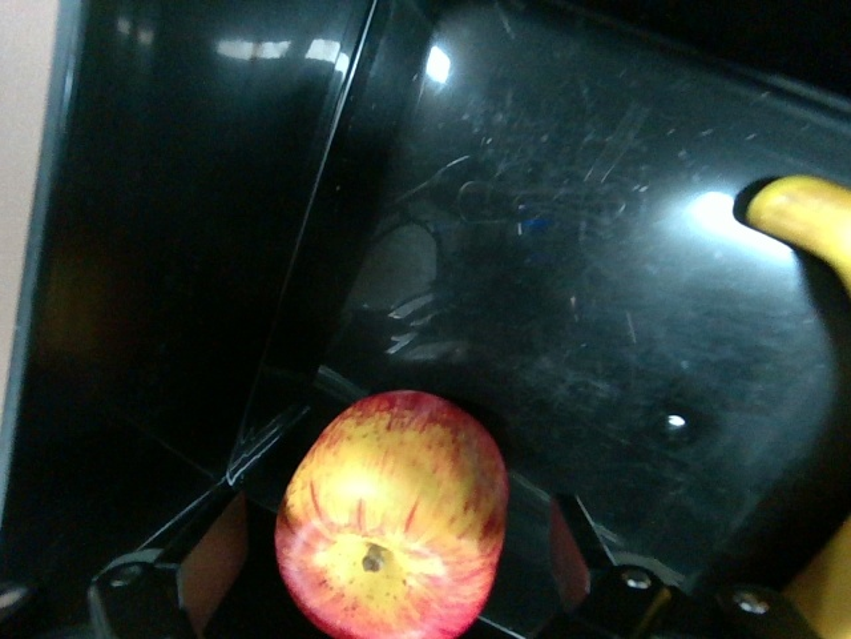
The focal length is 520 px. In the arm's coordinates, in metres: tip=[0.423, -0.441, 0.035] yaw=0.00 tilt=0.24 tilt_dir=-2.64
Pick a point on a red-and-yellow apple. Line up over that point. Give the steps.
Red-and-yellow apple: pixel (392, 534)
Spot straight below the gripper: (397, 520)
Gap right in the image ≈ 0.007 m
Gap up in the image ≈ 0.015 m, after correcting for the viewing angle (in raw pixels, the point is below the landing spot)
Image right, in the arm's axes = (cos(yaw), sin(yaw)) = (cos(0.00), sin(0.00)) = (1.000, 0.000)
Image up, in the arm's axes = (-sin(yaw), cos(yaw)) = (0.000, 1.000)
Move = gap right · image right + gap up · image up = 0.007 · (1.000, 0.000) + 0.015 · (0.000, 1.000) = (0.007, 0.015) m
New position = tip + move = (0.423, -0.441) + (0.007, 0.015) = (0.430, -0.426) m
Length of the move = √(0.007² + 0.015²) = 0.017 m
Lined up to begin with (within 0.02 m)? 0.017 < 0.02, so yes
